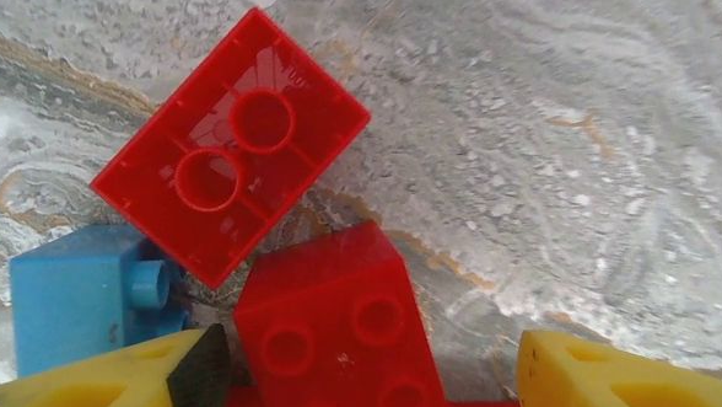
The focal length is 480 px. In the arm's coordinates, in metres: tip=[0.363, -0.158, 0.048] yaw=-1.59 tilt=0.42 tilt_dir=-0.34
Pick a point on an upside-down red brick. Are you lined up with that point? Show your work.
Upside-down red brick: at (233, 145)
Going straight down, the gripper lands at: (368, 356)
Gap right in the picture ≈ -0.026 m
Gap up in the picture ≈ 0.041 m
Picture right, in the arm's axes = (cos(yaw), sin(yaw)) = (cos(-1.59), sin(-1.59)) = (-0.019, -1.000)
Picture up, in the arm's axes = (-sin(yaw), cos(yaw)) = (1.000, -0.019)
Move = gap right × picture right + gap up × picture up = -0.026 × (-0.019, -1.000) + 0.041 × (1.000, -0.019) = (0.041, 0.025) m
New position = tip + move = (0.363, -0.158) + (0.041, 0.025) = (0.404, -0.133) m
Distance to move = √(0.041² + 0.025²) = 0.048 m
Lined up (within 0.02 m)? 0.048 ≥ 0.02, so no
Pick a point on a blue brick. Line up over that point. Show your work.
Blue brick: at (87, 292)
Going straight down, the gripper lands at: (368, 356)
Gap right in the picture ≈ -0.051 m
Gap up in the picture ≈ 0.014 m
Picture right, in the arm's axes = (cos(yaw), sin(yaw)) = (cos(-1.59), sin(-1.59)) = (-0.019, -1.000)
Picture up, in the arm's axes = (-sin(yaw), cos(yaw)) = (1.000, -0.019)
Move = gap right × picture right + gap up × picture up = -0.051 × (-0.019, -1.000) + 0.014 × (1.000, -0.019) = (0.015, 0.051) m
New position = tip + move = (0.363, -0.158) + (0.015, 0.051) = (0.378, -0.107) m
Distance to move = √(0.015² + 0.051²) = 0.053 m
Already lined up (within 0.02 m)? 0.053 ≥ 0.02, so no
